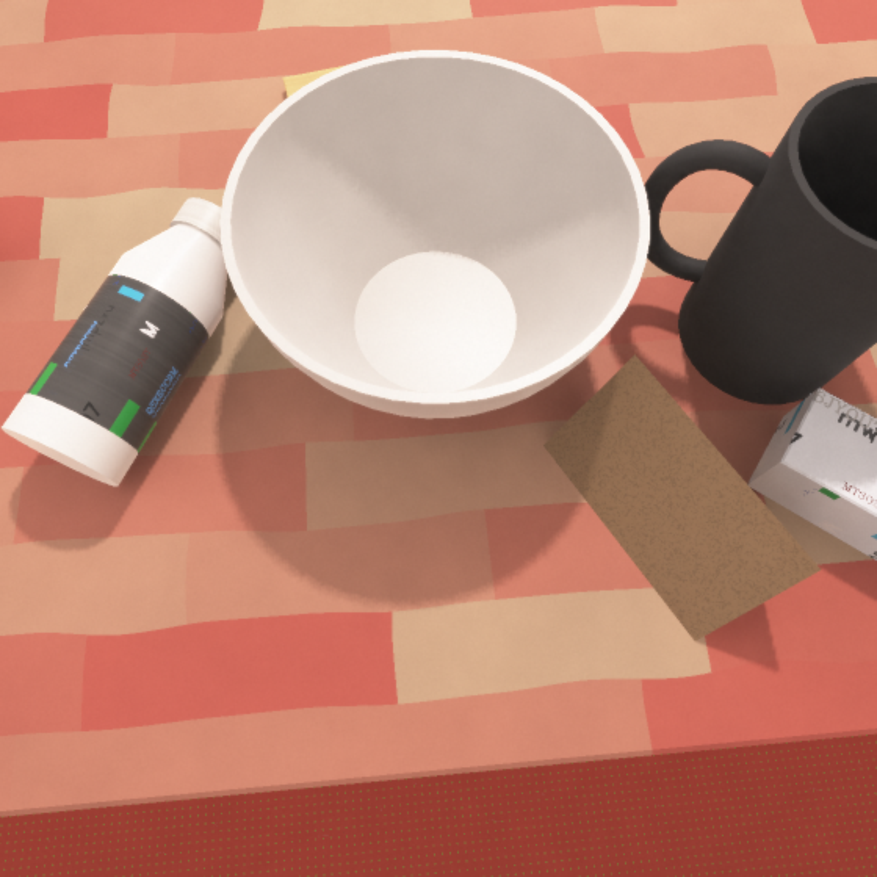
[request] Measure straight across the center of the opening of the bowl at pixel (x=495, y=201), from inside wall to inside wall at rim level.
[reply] approximately 14.3 centimetres
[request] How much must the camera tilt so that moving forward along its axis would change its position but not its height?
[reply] approximately 69 degrees
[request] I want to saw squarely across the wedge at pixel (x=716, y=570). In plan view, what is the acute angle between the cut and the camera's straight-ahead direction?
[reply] approximately 56 degrees
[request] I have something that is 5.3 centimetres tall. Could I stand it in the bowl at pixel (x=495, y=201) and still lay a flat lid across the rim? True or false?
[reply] true
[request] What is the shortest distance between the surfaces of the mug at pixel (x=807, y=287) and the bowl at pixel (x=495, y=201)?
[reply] approximately 1.0 centimetres
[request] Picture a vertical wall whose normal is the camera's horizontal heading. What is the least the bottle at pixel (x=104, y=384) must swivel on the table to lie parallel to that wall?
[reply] approximately 67 degrees
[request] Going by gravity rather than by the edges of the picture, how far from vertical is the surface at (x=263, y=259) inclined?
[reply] approximately 20 degrees
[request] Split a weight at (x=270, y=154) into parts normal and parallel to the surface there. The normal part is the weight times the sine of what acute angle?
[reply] approximately 9 degrees
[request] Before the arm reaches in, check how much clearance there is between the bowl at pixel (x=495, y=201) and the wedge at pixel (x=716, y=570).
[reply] approximately 1.8 centimetres
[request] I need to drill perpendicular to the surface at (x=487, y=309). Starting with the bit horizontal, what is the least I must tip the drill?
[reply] approximately 90 degrees
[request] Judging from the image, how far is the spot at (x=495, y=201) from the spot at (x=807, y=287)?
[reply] approximately 13.6 centimetres
